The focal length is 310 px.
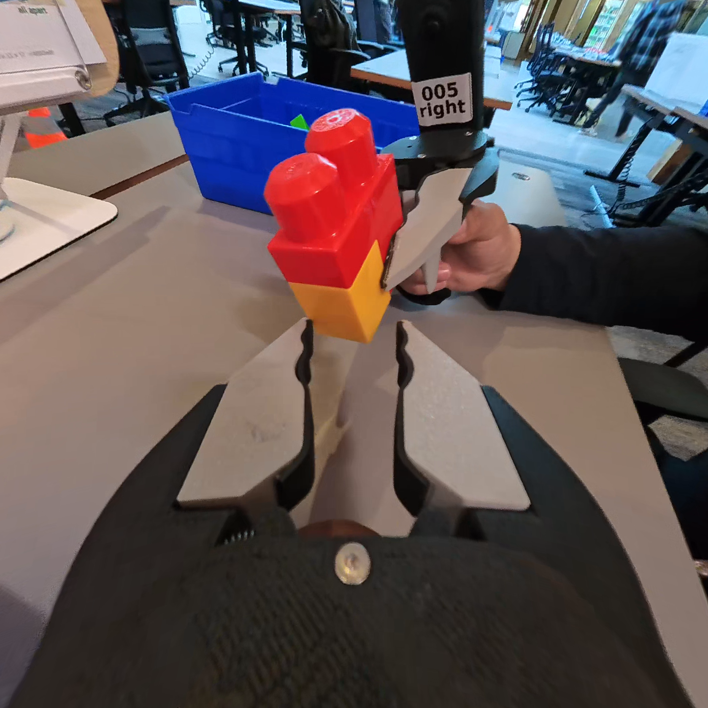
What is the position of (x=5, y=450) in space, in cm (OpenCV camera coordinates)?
(-19.9, 5.5, 17.6)

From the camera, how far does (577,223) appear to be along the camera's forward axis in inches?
95.01

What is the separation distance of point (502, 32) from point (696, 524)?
7.34 meters

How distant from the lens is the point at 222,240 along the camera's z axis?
33.5 cm

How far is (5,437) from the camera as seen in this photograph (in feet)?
0.59

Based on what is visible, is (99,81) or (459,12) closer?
(459,12)

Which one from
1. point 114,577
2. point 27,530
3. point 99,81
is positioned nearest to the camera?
point 114,577

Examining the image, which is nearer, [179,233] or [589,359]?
[589,359]

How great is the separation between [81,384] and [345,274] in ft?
0.69

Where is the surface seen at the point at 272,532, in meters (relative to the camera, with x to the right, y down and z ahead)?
(-0.015, 0.033, 0.057)

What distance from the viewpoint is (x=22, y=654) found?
12.8 centimetres

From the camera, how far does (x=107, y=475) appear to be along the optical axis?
0.17 metres

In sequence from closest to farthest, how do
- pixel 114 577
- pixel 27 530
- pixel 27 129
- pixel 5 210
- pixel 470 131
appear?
pixel 114 577, pixel 27 530, pixel 470 131, pixel 5 210, pixel 27 129

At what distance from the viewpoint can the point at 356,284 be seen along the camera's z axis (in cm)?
12.5

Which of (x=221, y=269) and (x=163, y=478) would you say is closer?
(x=163, y=478)

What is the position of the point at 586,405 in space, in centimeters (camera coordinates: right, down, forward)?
(18.9, 4.2, 25.0)

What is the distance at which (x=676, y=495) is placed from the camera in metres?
0.33

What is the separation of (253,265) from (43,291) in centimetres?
17.1

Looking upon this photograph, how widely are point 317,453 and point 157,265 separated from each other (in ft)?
0.80

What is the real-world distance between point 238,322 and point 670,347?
2.10m

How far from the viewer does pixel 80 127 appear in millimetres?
2133

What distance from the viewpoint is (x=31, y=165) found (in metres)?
0.39

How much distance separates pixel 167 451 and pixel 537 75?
7136mm
